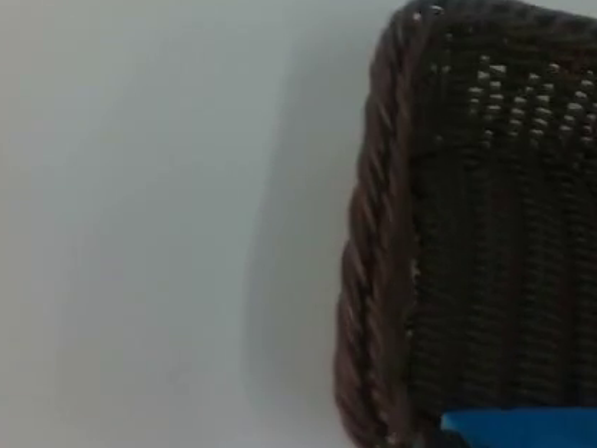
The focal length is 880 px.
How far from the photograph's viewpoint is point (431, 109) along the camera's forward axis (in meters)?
0.367

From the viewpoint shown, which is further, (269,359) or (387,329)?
(269,359)

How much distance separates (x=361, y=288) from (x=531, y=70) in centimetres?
13.4

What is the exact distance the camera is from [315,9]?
418mm

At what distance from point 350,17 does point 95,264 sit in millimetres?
171

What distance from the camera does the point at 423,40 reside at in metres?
0.334

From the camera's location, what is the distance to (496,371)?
0.343m

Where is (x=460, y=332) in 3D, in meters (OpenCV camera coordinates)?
(0.064, 0.043, 0.347)

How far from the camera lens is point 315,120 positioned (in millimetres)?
393

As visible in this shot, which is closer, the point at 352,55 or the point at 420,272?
the point at 420,272

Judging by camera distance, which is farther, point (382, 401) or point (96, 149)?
point (96, 149)

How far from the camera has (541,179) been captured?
385mm

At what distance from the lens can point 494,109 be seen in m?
0.375

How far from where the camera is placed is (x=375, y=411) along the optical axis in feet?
0.883

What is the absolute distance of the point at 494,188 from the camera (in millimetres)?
378

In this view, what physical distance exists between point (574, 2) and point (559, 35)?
0.113m

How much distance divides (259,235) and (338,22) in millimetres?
118

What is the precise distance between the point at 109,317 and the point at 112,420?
0.040 m

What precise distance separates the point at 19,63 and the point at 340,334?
0.632 ft

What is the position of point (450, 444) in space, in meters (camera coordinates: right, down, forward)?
(0.019, 0.028, 0.111)

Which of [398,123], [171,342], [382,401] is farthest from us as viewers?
[171,342]

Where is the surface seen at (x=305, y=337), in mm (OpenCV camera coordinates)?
(3, 45, 351)

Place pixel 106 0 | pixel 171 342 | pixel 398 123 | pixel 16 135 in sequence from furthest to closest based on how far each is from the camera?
pixel 106 0, pixel 16 135, pixel 171 342, pixel 398 123
